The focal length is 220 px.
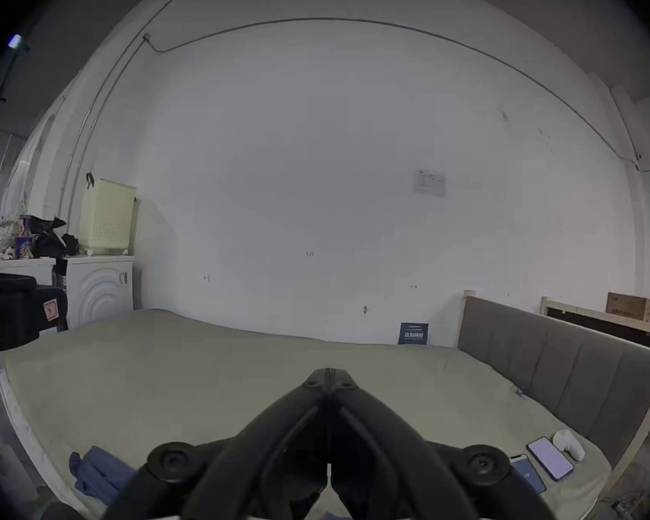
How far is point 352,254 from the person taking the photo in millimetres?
1218

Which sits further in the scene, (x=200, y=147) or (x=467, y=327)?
(x=200, y=147)

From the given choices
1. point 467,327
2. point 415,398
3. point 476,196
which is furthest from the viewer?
point 476,196

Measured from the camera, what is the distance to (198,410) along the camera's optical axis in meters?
0.443

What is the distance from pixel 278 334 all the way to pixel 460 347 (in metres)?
1.027

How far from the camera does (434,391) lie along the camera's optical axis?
627 millimetres

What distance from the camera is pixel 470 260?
116.9cm

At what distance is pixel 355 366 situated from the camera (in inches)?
33.23

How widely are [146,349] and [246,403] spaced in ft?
1.788

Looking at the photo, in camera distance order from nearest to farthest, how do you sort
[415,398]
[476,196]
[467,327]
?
[415,398] → [467,327] → [476,196]

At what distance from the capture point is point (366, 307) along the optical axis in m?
1.204

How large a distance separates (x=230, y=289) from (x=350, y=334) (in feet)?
2.451

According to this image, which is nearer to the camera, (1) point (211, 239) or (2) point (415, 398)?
(2) point (415, 398)

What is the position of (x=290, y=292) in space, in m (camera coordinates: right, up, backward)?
(-0.192, -0.181, -1.226)

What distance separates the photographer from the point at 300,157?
124.6cm

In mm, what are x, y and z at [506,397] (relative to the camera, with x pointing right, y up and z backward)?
(613, -454, -488)

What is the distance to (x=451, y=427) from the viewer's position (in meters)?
0.426

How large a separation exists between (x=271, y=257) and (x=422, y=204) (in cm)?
92.3

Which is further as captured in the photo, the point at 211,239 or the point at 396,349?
the point at 211,239

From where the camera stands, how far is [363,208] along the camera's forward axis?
4.010ft

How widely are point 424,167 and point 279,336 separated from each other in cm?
129.9

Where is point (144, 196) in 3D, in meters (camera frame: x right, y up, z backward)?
(-1.372, 0.508, -1.311)

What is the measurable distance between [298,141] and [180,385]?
4.434ft
